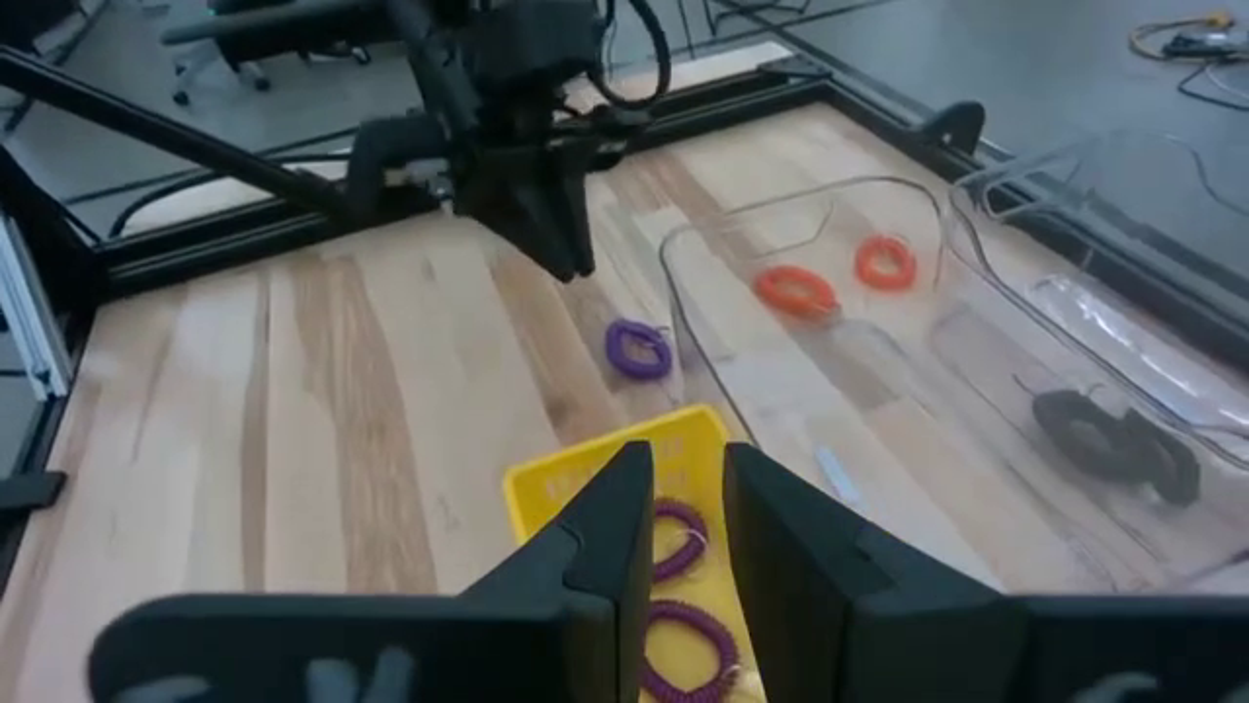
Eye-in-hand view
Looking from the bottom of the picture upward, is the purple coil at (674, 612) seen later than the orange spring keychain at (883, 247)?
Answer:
no
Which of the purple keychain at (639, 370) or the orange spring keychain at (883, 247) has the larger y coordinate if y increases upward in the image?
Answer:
the orange spring keychain
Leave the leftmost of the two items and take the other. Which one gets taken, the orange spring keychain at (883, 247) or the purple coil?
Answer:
the orange spring keychain
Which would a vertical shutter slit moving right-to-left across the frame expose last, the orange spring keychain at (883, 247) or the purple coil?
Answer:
the purple coil
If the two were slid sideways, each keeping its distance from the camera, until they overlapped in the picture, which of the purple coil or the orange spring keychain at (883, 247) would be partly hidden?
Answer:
the orange spring keychain
